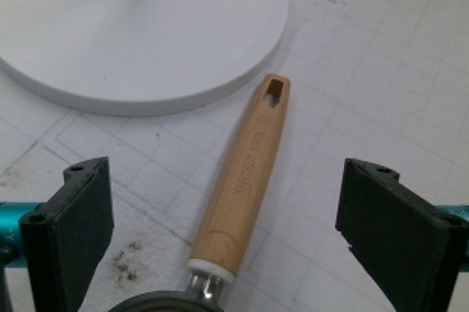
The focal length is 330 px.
- Grasp planning: width of the wooden handle at pixel (242, 180)? I need it in millimeters. Digits only.
= 22
- Estimate depth: the wooden handle at pixel (242, 180). I need it in millimeters. Digits only.
= 149
